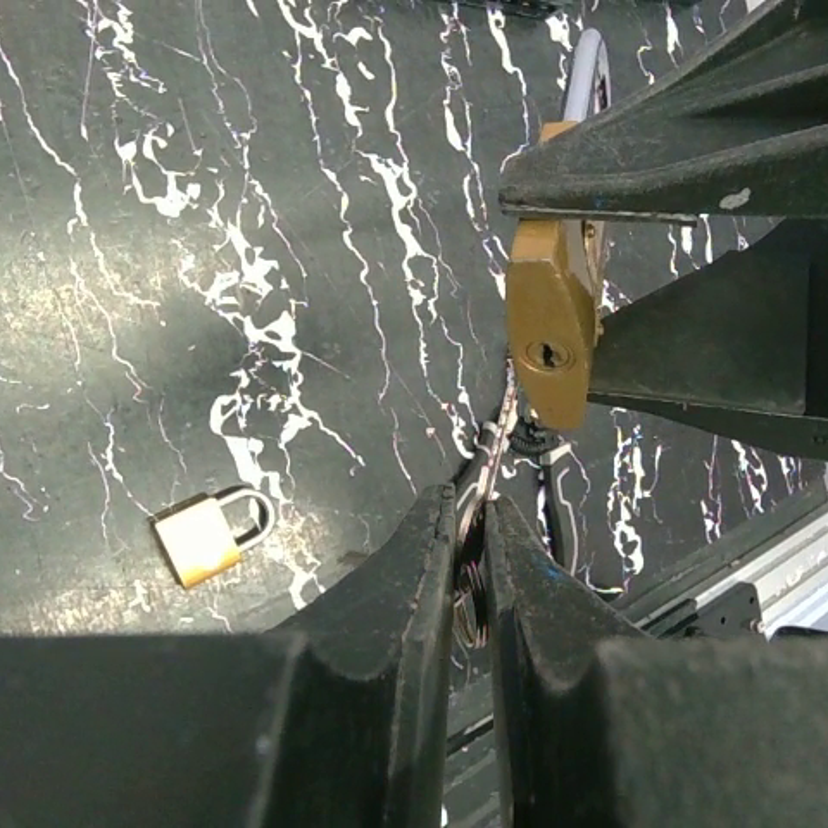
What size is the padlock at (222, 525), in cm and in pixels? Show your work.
Physical span ~ 5.8 cm
Endpoints: (165, 554), (272, 501)
Span in the image = sqrt((272 - 165)**2 + (554 - 501)**2) = 119 px
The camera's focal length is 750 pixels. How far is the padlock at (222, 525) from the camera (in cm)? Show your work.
Distance = focal length * physical span / span in the image = 750 * 5.8 / 119 = 36.6 cm
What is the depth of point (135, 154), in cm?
35.9
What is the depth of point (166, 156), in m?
0.367
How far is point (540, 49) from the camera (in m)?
0.508
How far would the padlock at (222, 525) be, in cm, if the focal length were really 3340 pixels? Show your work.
Distance = focal length * physical span / span in the image = 3340 * 5.8 / 119 = 162.8 cm
